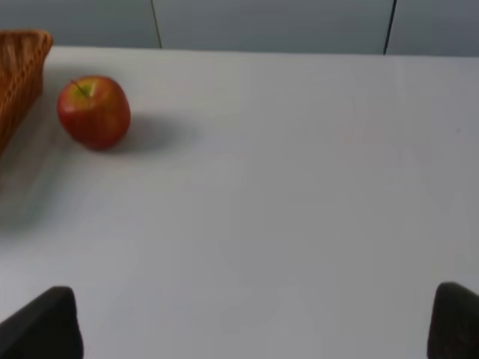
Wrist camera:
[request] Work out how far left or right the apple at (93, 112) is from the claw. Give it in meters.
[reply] left 0.152
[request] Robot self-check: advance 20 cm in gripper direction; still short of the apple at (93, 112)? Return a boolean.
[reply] True
